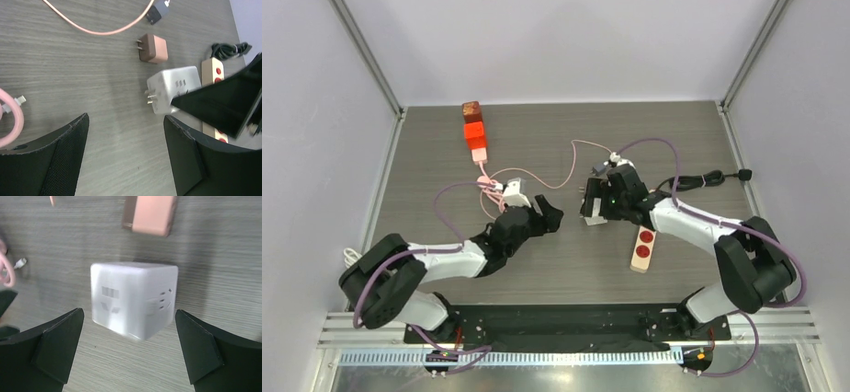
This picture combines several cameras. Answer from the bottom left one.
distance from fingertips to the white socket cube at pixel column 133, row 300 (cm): 3
